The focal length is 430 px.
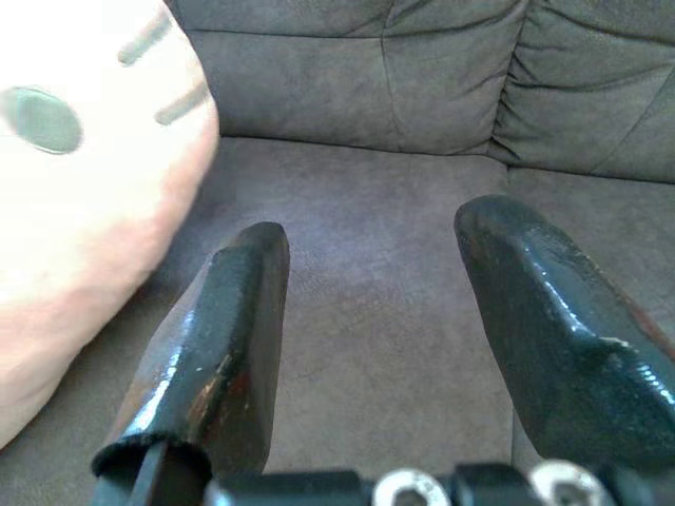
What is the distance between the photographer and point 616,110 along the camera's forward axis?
432mm

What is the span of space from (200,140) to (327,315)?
0.581 feet

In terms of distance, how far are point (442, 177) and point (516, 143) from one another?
9.9 centimetres

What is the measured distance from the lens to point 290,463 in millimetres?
299

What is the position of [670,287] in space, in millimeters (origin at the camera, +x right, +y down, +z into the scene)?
(292, 35, 371)

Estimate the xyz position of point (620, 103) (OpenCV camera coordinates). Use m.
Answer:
(0.286, -0.146, 0.428)

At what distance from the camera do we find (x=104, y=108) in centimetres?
27.1

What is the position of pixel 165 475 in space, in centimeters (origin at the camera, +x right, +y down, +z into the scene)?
(-2.3, 3.0, 5.5)

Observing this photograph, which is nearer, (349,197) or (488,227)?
(488,227)

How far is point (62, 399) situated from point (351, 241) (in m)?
0.277

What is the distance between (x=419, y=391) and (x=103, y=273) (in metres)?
0.247

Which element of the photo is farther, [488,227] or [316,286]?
[316,286]

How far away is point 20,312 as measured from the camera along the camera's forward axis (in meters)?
0.259

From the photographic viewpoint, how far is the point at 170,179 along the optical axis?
12.52 inches

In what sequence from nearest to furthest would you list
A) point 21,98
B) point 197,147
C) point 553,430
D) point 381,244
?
point 553,430 < point 21,98 < point 197,147 < point 381,244

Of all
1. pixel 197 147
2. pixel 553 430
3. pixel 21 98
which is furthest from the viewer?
pixel 197 147

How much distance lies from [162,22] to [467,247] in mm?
304

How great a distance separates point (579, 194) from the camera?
46.0 centimetres

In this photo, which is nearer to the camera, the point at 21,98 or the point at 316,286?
the point at 21,98

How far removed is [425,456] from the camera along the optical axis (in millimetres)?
298

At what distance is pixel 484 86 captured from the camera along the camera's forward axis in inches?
18.03

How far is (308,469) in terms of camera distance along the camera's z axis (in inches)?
11.60

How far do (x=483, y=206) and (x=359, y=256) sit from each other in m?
0.316
